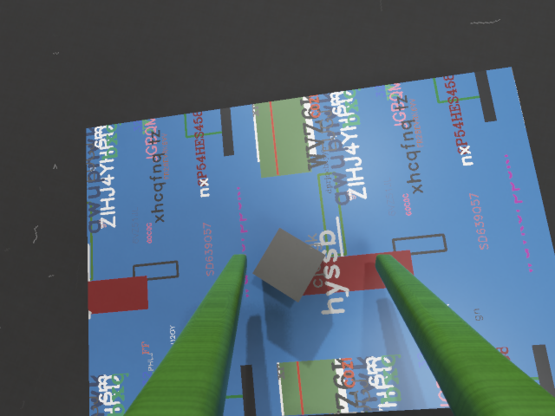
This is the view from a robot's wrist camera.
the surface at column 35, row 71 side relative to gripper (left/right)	left
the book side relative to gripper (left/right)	right
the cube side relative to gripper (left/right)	left
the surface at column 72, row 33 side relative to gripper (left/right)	left
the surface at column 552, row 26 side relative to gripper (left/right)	right
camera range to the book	146 millimetres
